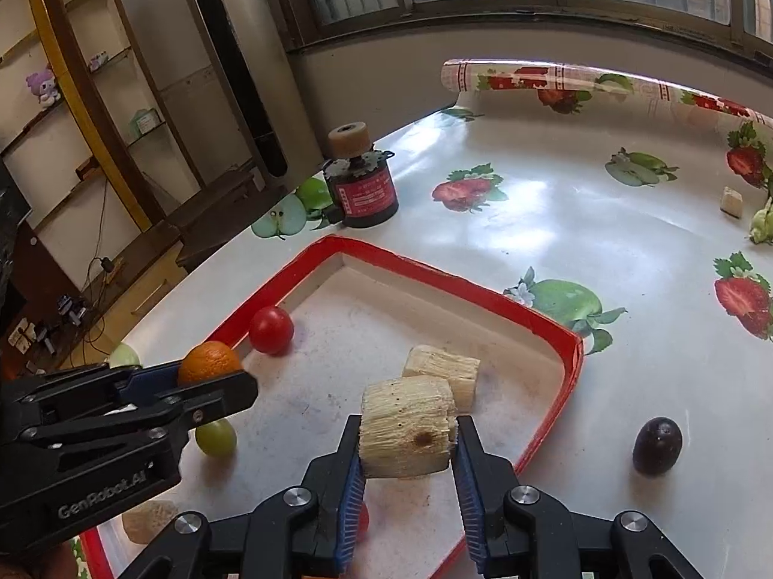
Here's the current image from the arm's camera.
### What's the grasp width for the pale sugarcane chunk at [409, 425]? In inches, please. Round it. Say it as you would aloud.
one inch

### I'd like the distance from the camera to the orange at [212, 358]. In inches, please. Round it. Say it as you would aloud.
six inches

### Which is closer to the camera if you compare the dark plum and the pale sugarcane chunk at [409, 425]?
the pale sugarcane chunk

